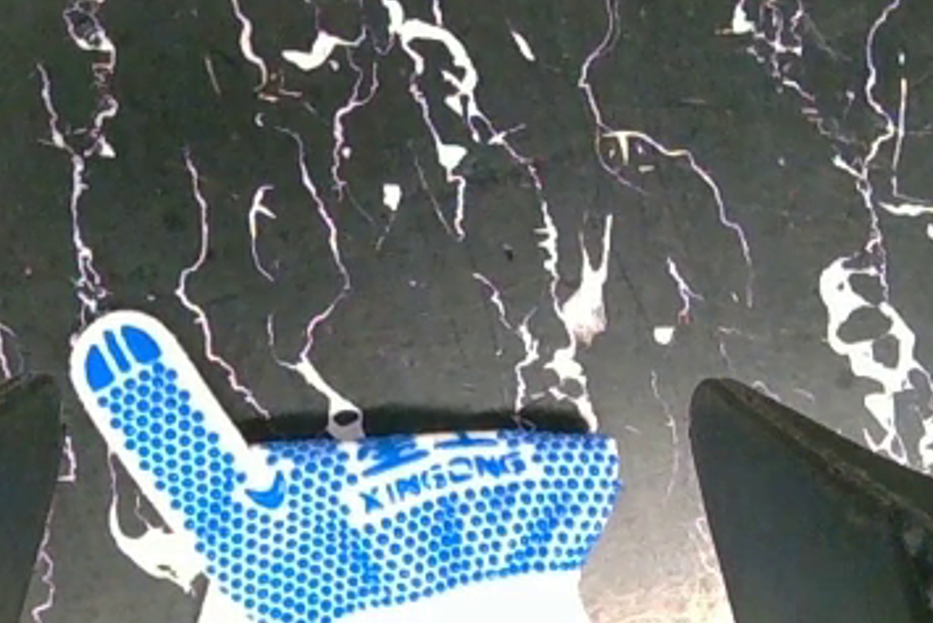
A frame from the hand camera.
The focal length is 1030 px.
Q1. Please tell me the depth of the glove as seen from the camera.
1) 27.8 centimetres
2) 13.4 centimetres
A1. 1) 27.8 centimetres

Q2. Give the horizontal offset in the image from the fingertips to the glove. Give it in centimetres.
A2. 0.7 centimetres to the right

